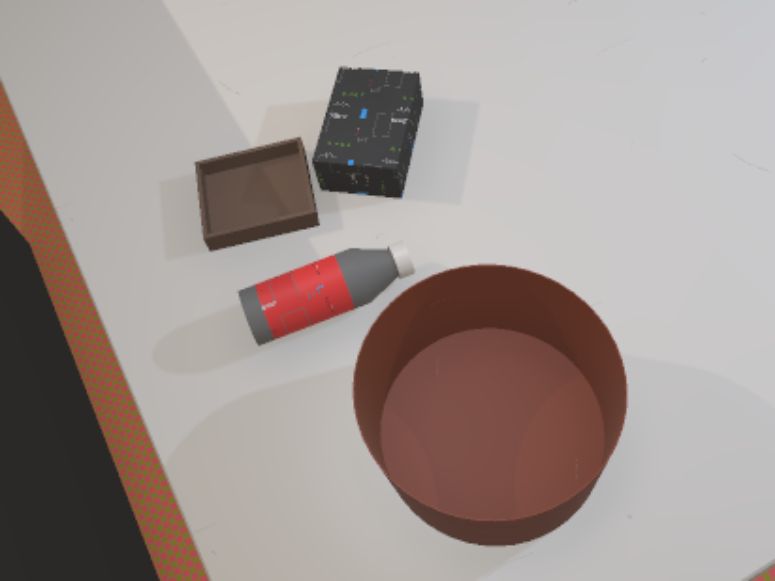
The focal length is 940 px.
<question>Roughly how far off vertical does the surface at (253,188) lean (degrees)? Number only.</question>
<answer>90</answer>
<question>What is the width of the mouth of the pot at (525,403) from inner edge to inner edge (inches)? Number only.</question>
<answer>7</answer>
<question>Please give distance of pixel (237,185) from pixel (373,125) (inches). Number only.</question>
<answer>6</answer>
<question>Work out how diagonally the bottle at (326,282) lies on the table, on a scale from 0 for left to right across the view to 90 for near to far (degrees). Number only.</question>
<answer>20</answer>
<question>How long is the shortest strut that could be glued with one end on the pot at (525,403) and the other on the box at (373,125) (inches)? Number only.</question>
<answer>6</answer>
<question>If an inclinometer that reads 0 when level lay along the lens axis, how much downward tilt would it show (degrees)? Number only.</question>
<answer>61</answer>
